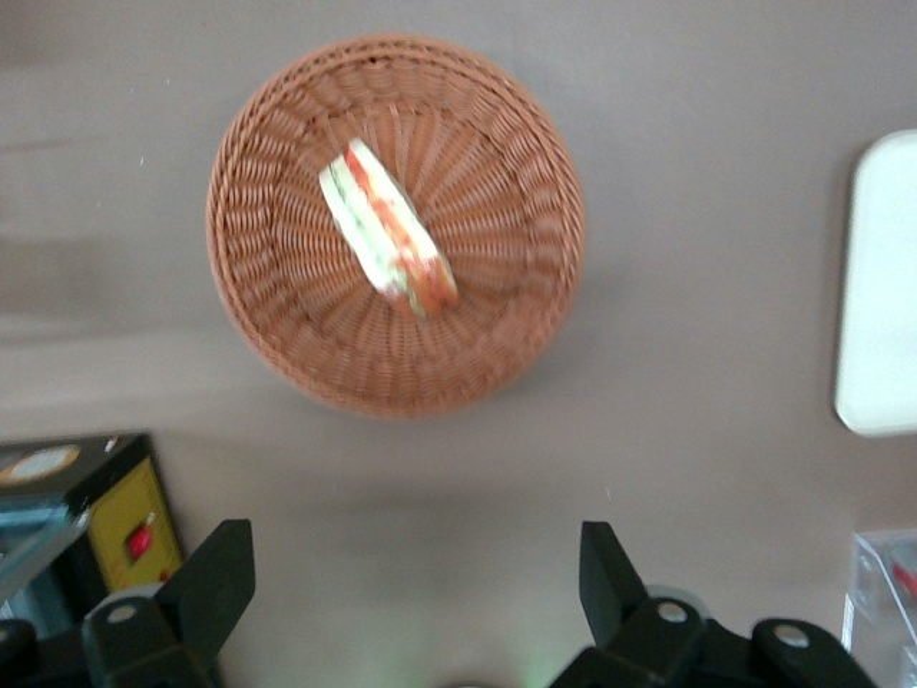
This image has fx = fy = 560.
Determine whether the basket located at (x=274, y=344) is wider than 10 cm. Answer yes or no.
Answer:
Yes
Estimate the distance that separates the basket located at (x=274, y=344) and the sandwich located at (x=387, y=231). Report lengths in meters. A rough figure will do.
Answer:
About 0.15 m
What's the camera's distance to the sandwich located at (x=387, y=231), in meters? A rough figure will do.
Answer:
About 0.38 m
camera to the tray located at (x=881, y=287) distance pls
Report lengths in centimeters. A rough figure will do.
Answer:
About 49 cm
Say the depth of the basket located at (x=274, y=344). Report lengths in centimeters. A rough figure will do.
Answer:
About 46 cm
